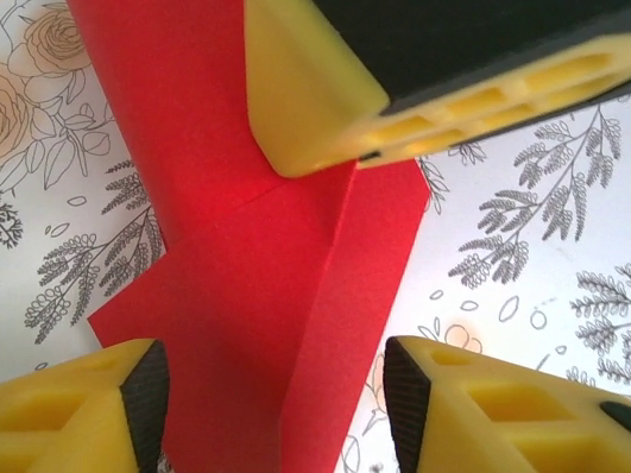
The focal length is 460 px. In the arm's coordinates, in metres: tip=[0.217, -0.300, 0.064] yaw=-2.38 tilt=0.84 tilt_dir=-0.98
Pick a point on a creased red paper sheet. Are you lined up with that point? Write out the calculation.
Creased red paper sheet: at (269, 295)
Going straight down, the gripper lands at: (245, 362)
Offset right in the image ≈ -0.001 m
Offset up in the image ≈ 0.012 m
Image right, in the arm's axes = (cos(yaw), sin(yaw)) = (cos(-2.38), sin(-2.38)) = (-0.724, -0.690)
Image up, in the arm's axes = (-sin(yaw), cos(yaw)) = (0.690, -0.724)
Move = offset right × image right + offset up × image up = -0.001 × (-0.724, -0.690) + 0.012 × (0.690, -0.724) = (0.009, -0.008) m
Target = tip + move = (0.217, -0.300) + (0.009, -0.008) = (0.226, -0.308) m
Length of the move = √(0.009² + (-0.008)²) = 0.012 m
Lined up (within 0.02 m)? 0.012 < 0.02, so yes
